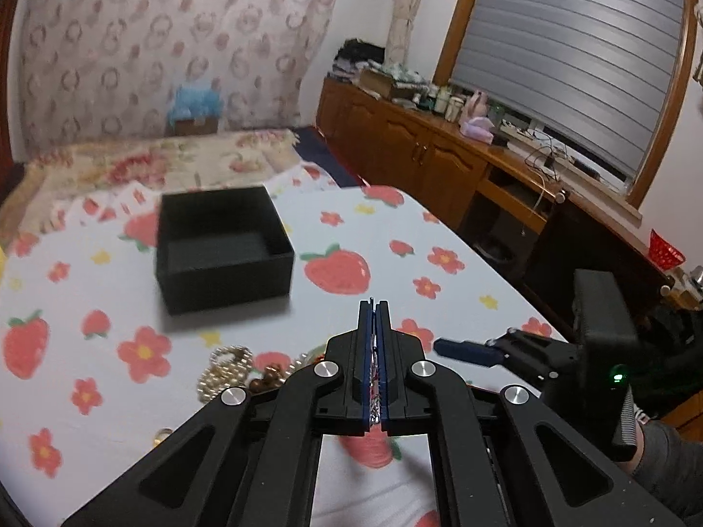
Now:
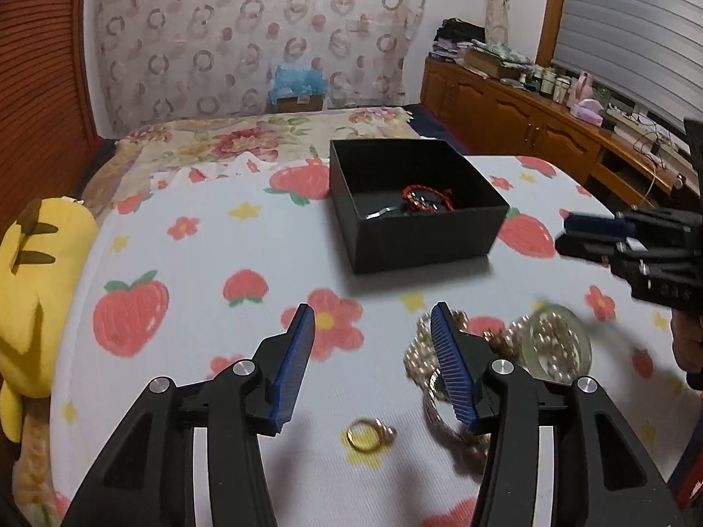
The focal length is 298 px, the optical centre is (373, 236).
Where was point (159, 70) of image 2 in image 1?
[70, 86]
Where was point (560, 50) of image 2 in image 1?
[458, 70]
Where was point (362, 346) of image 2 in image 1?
[168, 373]
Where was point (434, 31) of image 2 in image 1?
[335, 51]
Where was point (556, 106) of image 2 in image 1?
[447, 124]
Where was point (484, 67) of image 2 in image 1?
[378, 88]
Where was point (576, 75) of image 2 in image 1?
[471, 94]
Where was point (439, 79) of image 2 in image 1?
[334, 98]
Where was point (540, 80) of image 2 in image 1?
[434, 99]
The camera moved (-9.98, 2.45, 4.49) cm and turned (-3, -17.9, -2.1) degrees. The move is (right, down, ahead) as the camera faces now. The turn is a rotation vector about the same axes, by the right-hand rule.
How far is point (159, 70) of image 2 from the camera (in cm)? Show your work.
In image 1: (70, 86)
Lens distortion: too large to triangulate
Depth by eye ≈ 133.6 cm
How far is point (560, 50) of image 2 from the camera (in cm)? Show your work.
In image 1: (458, 70)
Lens distortion: too large to triangulate
Depth by eye ≈ 138.7 cm
